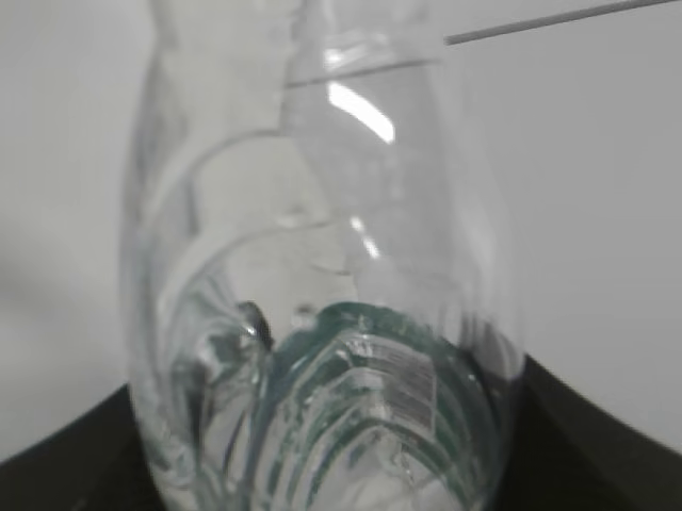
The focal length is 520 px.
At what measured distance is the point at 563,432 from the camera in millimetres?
75

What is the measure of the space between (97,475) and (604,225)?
33.5 cm

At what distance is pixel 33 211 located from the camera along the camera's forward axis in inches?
7.86

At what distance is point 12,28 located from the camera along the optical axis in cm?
20.2

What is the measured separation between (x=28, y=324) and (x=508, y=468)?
0.17 metres

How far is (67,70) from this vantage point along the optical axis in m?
0.22

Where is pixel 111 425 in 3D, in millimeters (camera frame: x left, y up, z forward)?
(34, -28, 77)

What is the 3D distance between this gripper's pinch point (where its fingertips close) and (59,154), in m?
0.16

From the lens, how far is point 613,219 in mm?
333

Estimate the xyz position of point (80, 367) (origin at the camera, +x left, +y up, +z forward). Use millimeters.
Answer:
(104, -52, 209)

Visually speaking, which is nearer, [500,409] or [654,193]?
[500,409]

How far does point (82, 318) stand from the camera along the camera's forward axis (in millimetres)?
213

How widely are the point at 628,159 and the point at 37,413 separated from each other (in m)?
0.34

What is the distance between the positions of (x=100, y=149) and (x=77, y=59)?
0.04 m

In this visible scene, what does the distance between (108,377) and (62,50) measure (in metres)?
0.14

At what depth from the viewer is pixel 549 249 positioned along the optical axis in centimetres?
33.9

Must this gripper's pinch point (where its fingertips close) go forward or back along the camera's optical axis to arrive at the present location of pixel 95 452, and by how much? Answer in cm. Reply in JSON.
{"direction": "back", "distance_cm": 5.2}

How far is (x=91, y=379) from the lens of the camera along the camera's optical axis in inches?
8.38

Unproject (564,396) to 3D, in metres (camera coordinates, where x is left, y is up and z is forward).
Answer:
(-0.036, -0.026, 0.085)

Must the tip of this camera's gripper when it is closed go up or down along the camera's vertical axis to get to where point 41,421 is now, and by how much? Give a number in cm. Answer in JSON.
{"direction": "down", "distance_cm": 4.1}

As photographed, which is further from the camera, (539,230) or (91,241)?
(539,230)

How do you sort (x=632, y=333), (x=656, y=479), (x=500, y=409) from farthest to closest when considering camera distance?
(x=632, y=333), (x=500, y=409), (x=656, y=479)

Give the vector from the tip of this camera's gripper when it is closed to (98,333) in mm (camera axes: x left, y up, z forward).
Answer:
(101, -15, 98)

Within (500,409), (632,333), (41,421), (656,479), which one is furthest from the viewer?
(632,333)

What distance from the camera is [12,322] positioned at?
18.5cm

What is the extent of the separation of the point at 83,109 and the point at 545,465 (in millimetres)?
227

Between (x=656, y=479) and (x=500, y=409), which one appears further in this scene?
(x=500, y=409)
